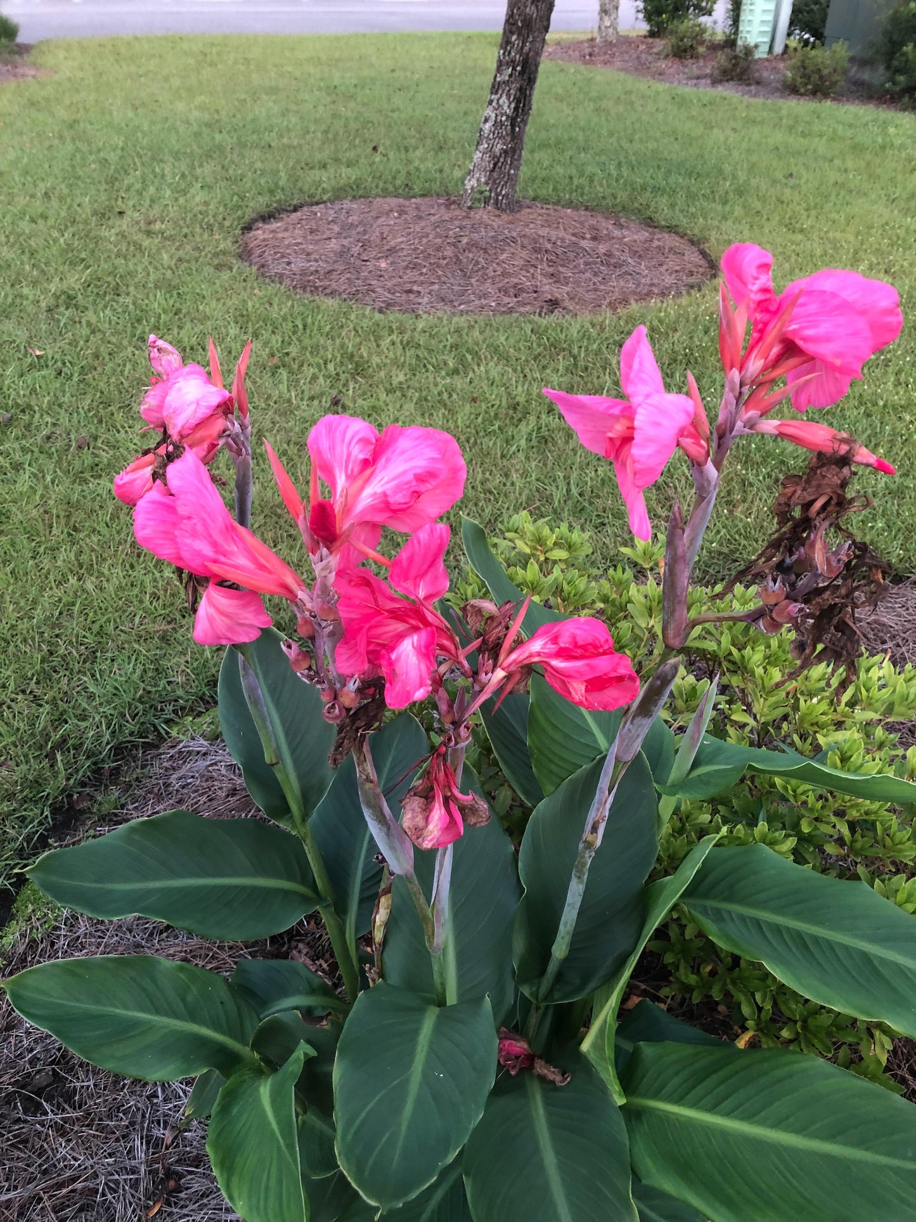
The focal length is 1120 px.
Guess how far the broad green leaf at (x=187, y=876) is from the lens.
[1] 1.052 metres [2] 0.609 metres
[1]
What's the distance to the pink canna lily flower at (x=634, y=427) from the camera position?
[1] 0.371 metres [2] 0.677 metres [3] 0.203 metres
[2]
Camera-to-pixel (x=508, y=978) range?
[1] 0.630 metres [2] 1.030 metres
[2]
